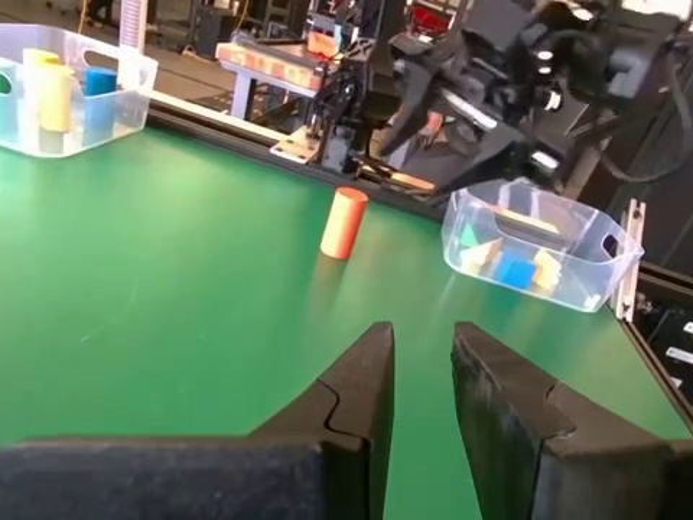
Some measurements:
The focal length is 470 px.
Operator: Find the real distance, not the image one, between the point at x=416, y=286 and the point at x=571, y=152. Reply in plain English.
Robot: Somewhere around 6.9 inches.
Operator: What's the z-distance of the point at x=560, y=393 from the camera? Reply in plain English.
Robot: 2.7 inches or so.
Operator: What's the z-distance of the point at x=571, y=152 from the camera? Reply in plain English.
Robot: The depth is 13.2 inches.
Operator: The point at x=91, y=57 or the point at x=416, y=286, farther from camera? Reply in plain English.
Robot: the point at x=91, y=57
